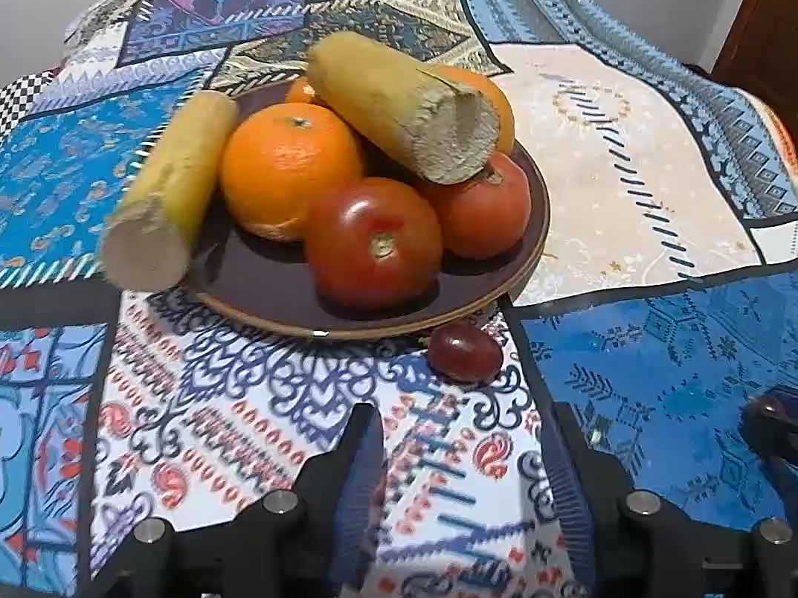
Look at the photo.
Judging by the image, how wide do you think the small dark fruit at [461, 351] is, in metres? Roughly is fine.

0.03 metres

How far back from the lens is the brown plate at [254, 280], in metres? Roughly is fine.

0.17 metres

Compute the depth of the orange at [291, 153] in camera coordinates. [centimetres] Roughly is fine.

16 centimetres

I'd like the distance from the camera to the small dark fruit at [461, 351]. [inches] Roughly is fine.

6 inches

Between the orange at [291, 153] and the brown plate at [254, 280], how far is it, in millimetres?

52 millimetres

